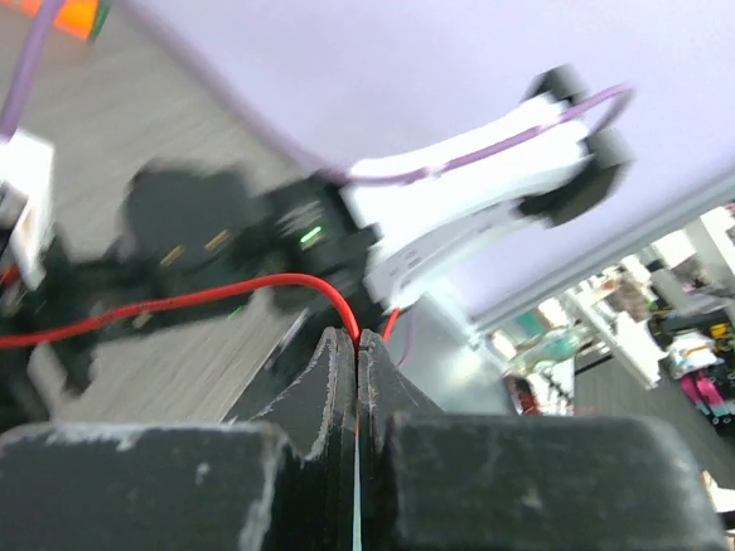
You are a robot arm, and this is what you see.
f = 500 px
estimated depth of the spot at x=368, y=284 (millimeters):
564
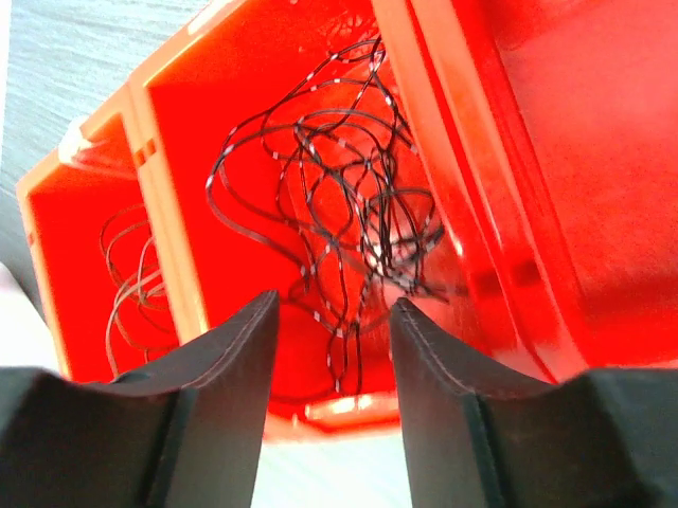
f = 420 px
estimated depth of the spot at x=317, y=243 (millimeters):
213
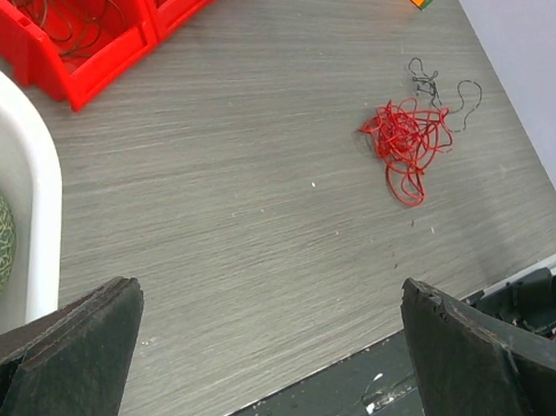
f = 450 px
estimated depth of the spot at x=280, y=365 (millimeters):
415
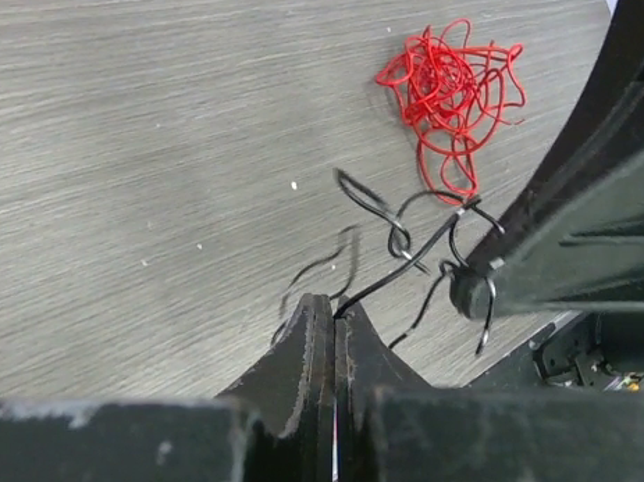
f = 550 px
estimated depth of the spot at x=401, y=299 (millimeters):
403
